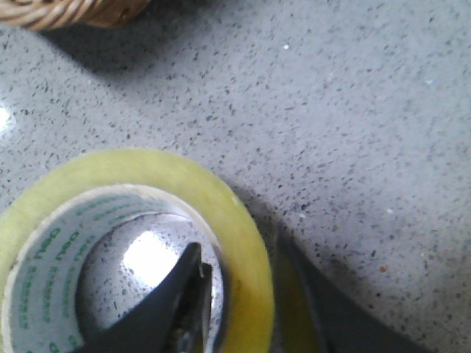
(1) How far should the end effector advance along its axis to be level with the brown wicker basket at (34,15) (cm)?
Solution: Approx. 5.3 cm.
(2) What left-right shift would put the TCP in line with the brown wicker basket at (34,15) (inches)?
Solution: Something like 3.1 in to the left.
